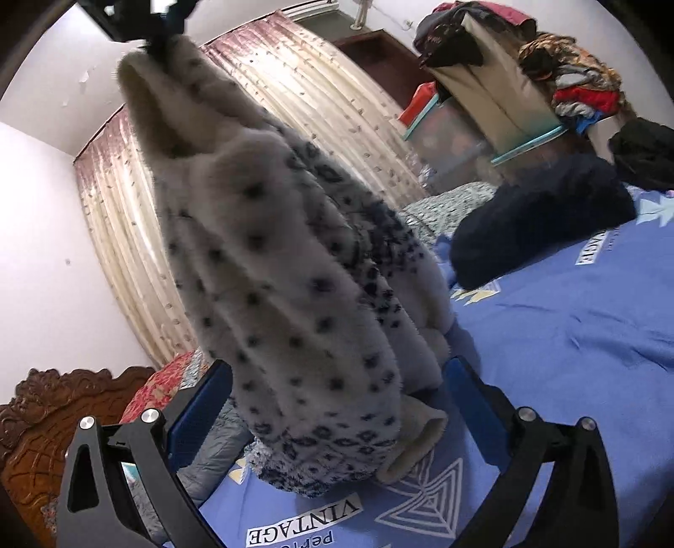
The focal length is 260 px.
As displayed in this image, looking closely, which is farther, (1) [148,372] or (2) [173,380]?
(1) [148,372]

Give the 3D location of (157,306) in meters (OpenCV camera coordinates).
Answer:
(-1.090, 0.116, 1.295)

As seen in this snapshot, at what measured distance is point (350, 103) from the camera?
4.518ft

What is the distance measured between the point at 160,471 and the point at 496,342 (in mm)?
407

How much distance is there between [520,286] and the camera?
0.388m

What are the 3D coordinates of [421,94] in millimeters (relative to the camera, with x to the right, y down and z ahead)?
(431, -999, 1023)

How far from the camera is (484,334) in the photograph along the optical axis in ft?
1.216

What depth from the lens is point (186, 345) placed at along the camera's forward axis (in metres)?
1.338

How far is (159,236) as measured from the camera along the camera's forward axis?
1299 mm

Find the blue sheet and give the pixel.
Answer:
[568, 337]

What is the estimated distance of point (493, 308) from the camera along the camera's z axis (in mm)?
408

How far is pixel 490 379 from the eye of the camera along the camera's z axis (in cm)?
28.4

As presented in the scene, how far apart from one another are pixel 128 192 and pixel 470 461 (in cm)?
205.6

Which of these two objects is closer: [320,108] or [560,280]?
[560,280]

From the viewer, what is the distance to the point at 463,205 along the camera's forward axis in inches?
30.36

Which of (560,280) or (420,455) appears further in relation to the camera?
(560,280)

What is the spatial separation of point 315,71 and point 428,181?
1104 mm

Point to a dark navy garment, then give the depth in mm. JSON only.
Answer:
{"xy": [538, 219], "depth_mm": 369}

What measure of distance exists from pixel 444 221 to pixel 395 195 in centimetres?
78.9
